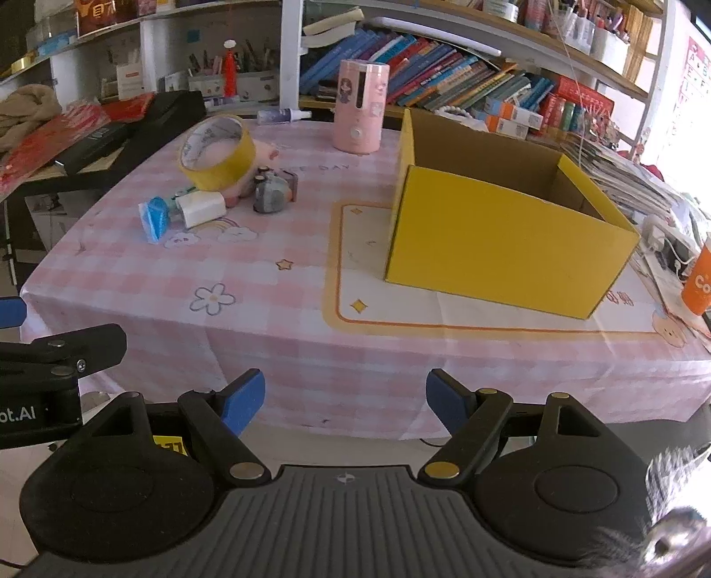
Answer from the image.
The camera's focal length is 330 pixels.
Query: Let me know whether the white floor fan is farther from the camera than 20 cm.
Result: can't see any white floor fan
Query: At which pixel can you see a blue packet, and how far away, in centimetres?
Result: (153, 220), 31 cm
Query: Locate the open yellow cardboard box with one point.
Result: (502, 236)
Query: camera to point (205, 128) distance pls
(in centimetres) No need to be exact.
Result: 34
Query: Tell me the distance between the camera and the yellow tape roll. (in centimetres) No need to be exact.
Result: 34
